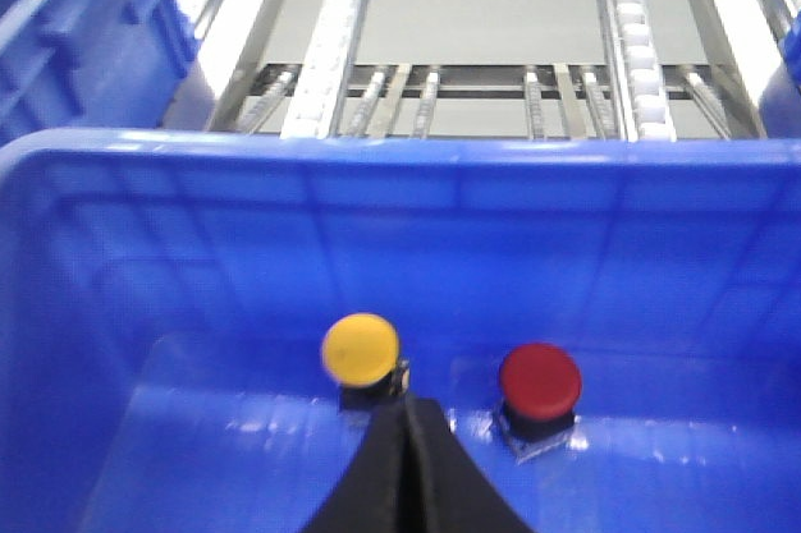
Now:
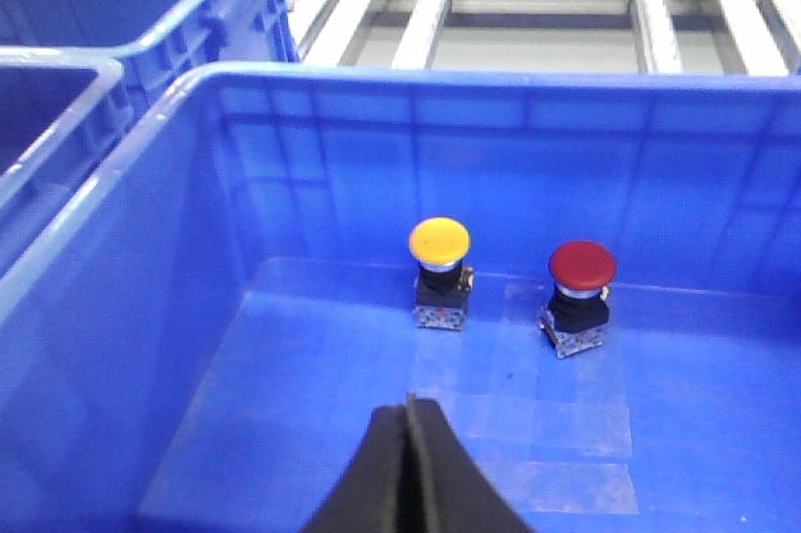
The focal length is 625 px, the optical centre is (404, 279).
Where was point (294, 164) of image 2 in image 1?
[170, 244]
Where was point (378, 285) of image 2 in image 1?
[298, 368]
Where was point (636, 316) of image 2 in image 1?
[607, 399]
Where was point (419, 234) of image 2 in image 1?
[333, 341]
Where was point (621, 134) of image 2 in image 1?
[583, 214]
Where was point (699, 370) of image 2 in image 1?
[682, 474]
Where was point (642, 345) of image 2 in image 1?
[615, 441]
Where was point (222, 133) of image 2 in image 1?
[62, 217]
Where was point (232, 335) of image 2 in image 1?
[119, 452]
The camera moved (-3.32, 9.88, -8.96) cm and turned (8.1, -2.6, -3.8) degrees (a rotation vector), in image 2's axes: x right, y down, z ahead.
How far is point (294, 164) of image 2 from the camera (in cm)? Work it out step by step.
Match in image 1: (170, 244)
Lens distortion: small
Without the rotation = (170, 244) rotated by (-8.1, 2.6, 3.8) degrees = (202, 318)
Shift in y = 318 − 164 = 154 px
Pixels from centre = 318 − 279 = 39 px
Depth = (focal length × move down − pixels from centre × move ahead) / shift = (625 × 9.88 − 39 × (-8.96)) / 154 = (6175 − (-349.44)) / 154 = 6524.44 / 154 = 42.4 cm
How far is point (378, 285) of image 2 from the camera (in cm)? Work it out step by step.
Match in image 1: (298, 368)
Lens distortion: small
Without the rotation = (298, 368) rotated by (-8.1, 2.6, 3.8) degrees = (316, 453)
Shift in y = 453 − 285 = 168 px
Pixels from centre = 453 − 279 = 174 px
Depth = (focal length × move down − pixels from centre × move ahead) / shift = (625 × 9.88 − 174 × (-8.96)) / 168 = (6175 − (-1559.04)) / 168 = 7734.04 / 168 = 46.0 cm
